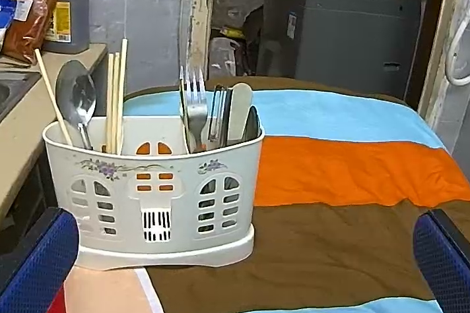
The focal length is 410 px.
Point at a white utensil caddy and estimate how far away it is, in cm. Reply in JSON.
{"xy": [159, 203], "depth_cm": 31.8}
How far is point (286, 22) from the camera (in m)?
1.539
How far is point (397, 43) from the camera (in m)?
1.492
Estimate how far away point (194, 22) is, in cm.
98.4
